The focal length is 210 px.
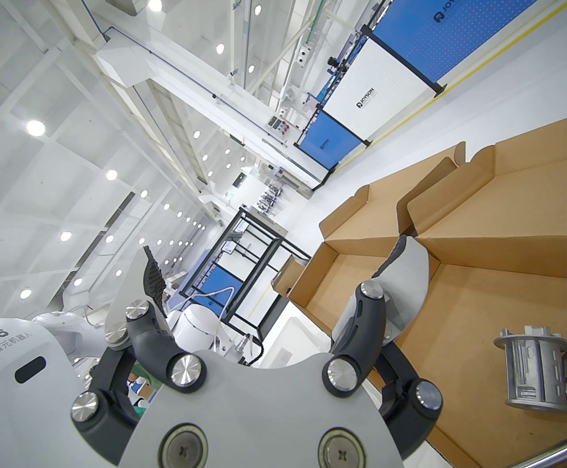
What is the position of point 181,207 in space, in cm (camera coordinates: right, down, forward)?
(-226.8, -49.7, 535.6)

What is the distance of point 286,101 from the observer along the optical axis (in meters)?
4.967

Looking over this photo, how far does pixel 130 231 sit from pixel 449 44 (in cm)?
590.7

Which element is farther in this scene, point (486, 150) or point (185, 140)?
point (185, 140)

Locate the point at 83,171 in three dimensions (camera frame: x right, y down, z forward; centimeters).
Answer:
(-268.2, -80.8, 295.5)

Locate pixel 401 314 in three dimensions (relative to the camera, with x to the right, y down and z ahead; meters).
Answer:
(0.049, 0.033, 0.077)

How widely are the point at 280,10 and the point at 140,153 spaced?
12.493 feet

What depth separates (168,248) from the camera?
17.268 ft

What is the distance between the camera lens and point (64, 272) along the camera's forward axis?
138.63 inches

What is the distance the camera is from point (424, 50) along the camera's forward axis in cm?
223.5

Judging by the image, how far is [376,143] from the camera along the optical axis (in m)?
3.418

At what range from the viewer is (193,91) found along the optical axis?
2.746 meters

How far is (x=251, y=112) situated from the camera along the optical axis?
3242 mm

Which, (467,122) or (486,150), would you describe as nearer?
(486,150)

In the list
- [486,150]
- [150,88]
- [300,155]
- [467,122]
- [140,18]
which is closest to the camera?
[486,150]

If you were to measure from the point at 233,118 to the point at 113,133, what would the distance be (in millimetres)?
1779

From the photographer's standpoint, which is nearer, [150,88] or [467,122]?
[467,122]

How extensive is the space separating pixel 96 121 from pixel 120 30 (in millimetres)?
1183

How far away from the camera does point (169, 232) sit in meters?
5.271

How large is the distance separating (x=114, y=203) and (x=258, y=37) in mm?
4290

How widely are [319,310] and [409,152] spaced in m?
2.392

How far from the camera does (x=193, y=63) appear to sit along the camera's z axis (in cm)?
260.5

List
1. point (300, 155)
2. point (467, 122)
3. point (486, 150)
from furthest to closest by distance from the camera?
point (300, 155) > point (467, 122) > point (486, 150)
